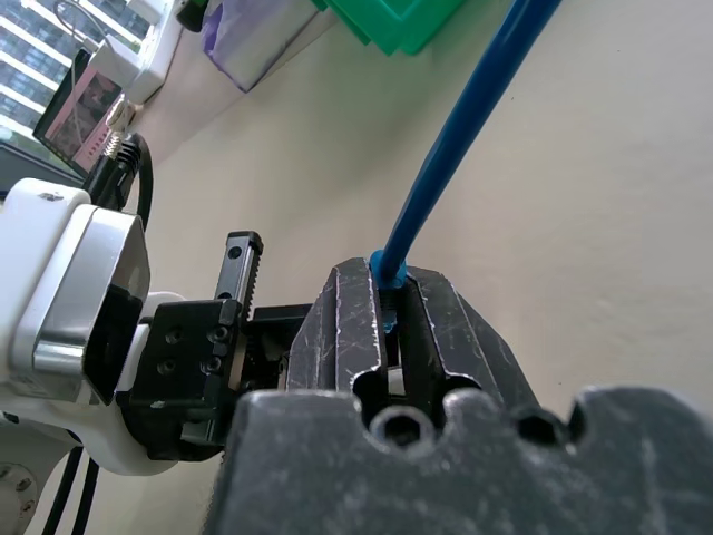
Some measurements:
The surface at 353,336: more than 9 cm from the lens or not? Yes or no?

no

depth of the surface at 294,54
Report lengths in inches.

About 13.6 in from the camera.

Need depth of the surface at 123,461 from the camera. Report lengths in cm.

13.6 cm, roughly.

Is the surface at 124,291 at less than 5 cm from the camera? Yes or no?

no

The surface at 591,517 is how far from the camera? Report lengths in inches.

Somewhere near 1.6 in.

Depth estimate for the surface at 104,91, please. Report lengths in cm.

67.9 cm, roughly.

